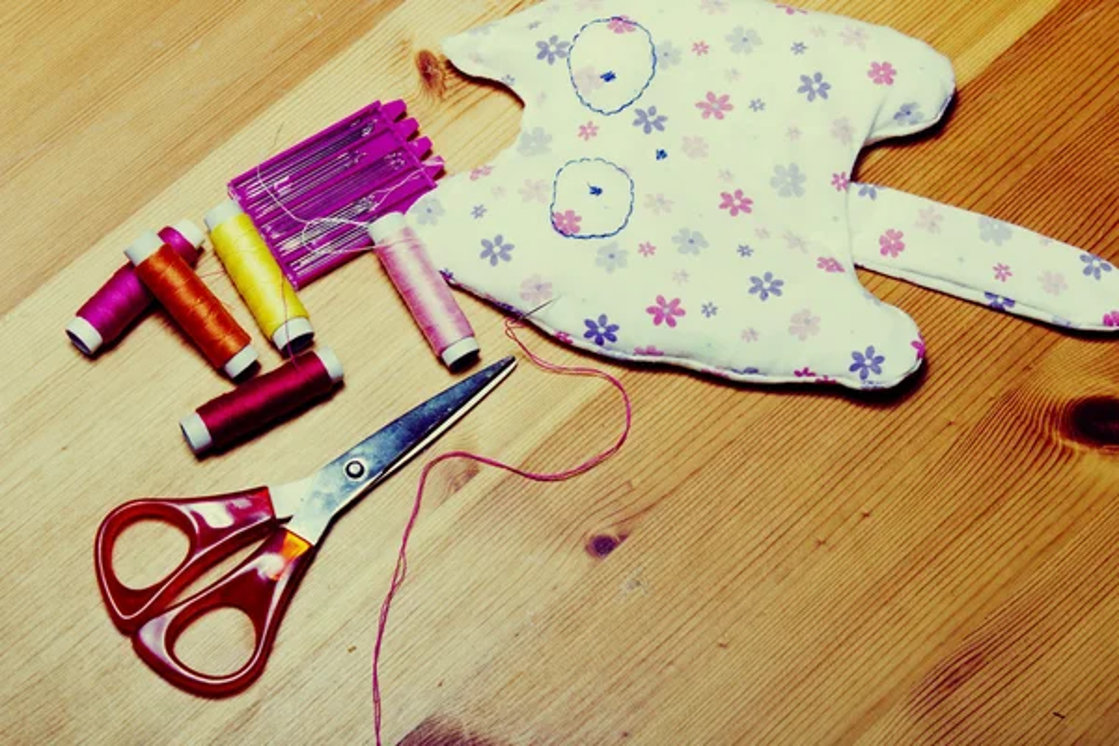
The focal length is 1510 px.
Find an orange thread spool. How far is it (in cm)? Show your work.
Location: (193, 304)
Endpoints: (137, 241), (247, 368)
Span in pixels = √((247 - 137)² + (368 - 241)²) = 168 px
Physical span ≈ 4.9 cm
Distance = focal length · physical span / span in pixels = 1510 · 4.9 / 168 = 44.0 cm
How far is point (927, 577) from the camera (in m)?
0.44
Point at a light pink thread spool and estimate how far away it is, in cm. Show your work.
Location: (424, 290)
Endpoints: (381, 219), (465, 360)
Span in pixels = √((465 - 381)² + (360 - 219)²) = 164 px
Physical span ≈ 4.8 cm
Distance = focal length · physical span / span in pixels = 1510 · 4.8 / 164 = 44.2 cm
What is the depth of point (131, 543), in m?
0.44
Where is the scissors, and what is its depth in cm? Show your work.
Location: (254, 523)
Endpoints: (127, 635), (515, 362)
Span in pixels = √((515 - 127)² + (635 - 362)²) = 474 px
Physical span ≈ 13.2 cm
Distance = focal length · physical span / span in pixels = 1510 · 13.2 / 474 = 42.1 cm
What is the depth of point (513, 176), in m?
0.45
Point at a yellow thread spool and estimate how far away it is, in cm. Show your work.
Location: (258, 278)
Endpoints: (217, 207), (301, 347)
Span in pixels = √((301 - 217)² + (347 - 207)²) = 163 px
Physical span ≈ 4.8 cm
Distance = focal length · physical span / span in pixels = 1510 · 4.8 / 163 = 44.5 cm
